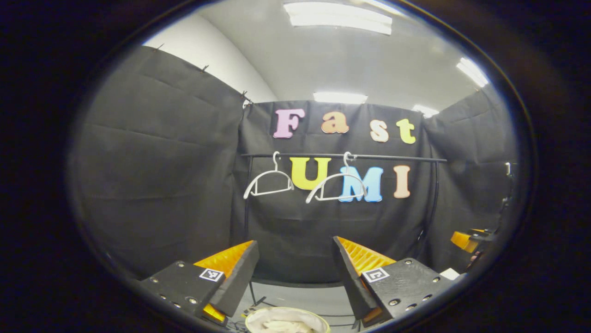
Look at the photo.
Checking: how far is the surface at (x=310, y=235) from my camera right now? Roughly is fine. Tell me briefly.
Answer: The depth is 106 centimeters.
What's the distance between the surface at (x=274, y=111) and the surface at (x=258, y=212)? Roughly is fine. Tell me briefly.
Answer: The distance is about 104 centimeters.
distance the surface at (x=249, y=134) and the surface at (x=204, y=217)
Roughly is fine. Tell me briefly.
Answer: I get 88 centimeters.
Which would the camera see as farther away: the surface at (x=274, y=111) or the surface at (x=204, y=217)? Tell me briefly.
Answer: Farther: the surface at (x=274, y=111)
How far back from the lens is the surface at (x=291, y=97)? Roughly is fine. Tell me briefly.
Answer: 290 centimeters.
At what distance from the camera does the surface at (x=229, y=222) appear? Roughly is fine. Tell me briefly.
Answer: Around 111 centimeters.
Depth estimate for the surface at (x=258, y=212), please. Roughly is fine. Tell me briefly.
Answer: Maybe 113 centimeters.
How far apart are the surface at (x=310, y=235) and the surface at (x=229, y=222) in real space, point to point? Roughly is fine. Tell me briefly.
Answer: 70 centimeters or so.
